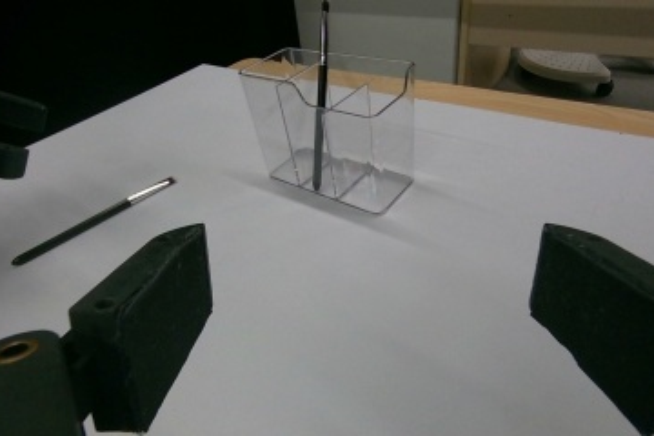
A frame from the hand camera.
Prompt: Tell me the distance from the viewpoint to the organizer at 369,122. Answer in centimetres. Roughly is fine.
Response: 26

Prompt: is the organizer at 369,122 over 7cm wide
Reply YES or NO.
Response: YES

